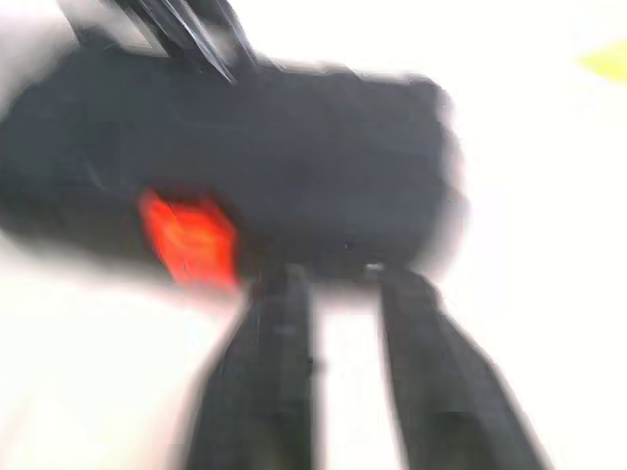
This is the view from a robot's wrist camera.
From where the camera sits, does the point at x=422, y=341 lie nearer than the point at x=180, y=314?
Answer:
Yes.
What is the distance between the point at x=42, y=382 and the point at x=180, y=314, measured point to point? [mm] Digits only.
Answer:
68
Quick sanity check: the point at x=424, y=303 more than 100 mm out from the camera?
Answer:
No.
Tell me how far into the scene the point at x=515, y=420 sits, measured from the camera. [mm] Digits only.
Answer:
62
quick q: the point at x=37, y=370 under 100 mm from the cam?
Answer:
No.
